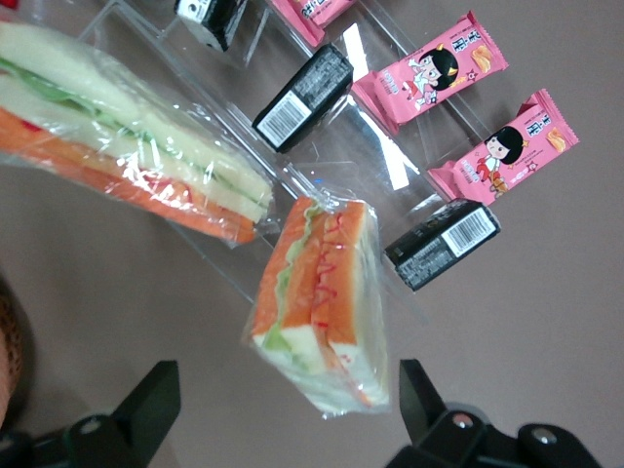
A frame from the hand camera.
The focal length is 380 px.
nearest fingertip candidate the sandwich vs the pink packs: the sandwich
